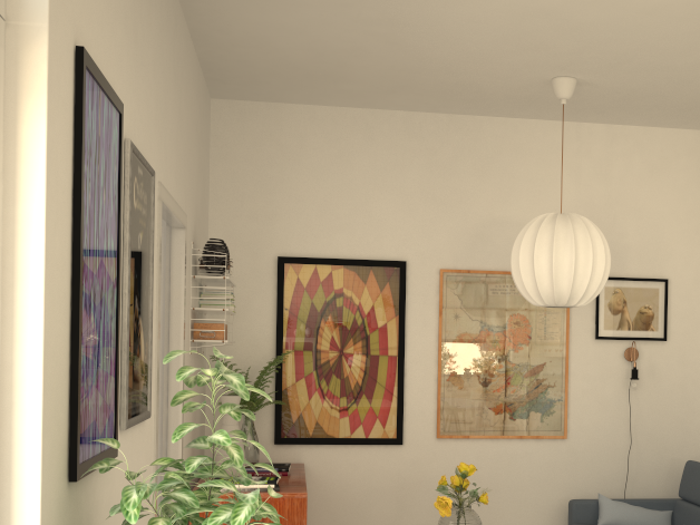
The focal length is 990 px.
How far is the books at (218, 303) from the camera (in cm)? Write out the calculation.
Endpoints: (199, 303), (234, 303)
Actual span ≈ 19.4 cm
Span in the image = 234 - 199 = 35 px
Depth = focal length × actual span / span in the image = 990 × 19.4 / 35 = 548.7 cm
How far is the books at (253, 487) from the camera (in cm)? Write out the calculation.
Endpoints: (233, 489), (281, 493)
Actual span ≈ 23.5 cm
Span in the image = √((281 - 233)² + (493 - 489)²) = 48 px
Depth = focal length × actual span / span in the image = 990 × 23.5 / 48 = 484.7 cm
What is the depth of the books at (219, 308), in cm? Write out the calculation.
Endpoints: (199, 306), (235, 309)
Actual span ≈ 20.2 cm
Span in the image = √((235 - 199)² + (309 - 306)²) = 36 px
Depth = focal length × actual span / span in the image = 990 × 20.2 / 36 = 555.5 cm
